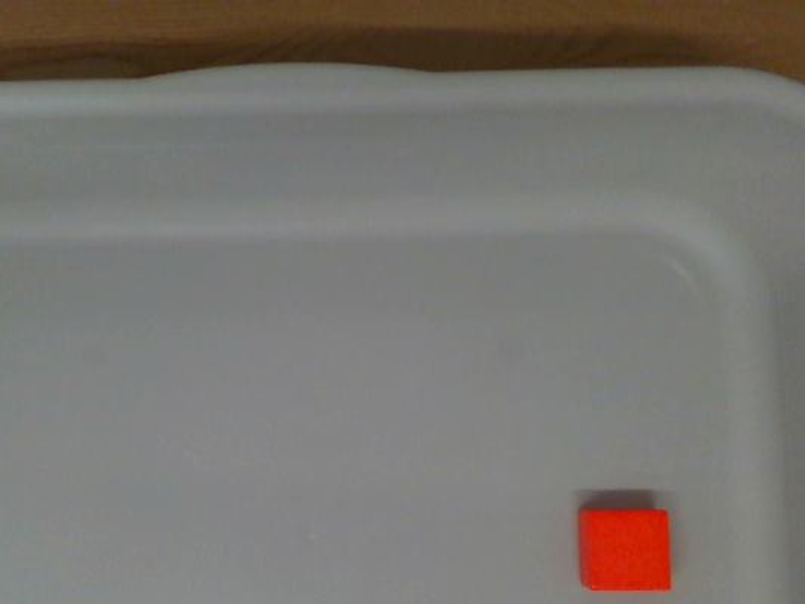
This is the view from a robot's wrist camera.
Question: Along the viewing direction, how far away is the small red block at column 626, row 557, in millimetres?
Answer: 509 mm

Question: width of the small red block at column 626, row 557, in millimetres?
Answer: 47 mm

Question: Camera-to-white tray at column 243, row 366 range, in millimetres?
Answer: 541 mm

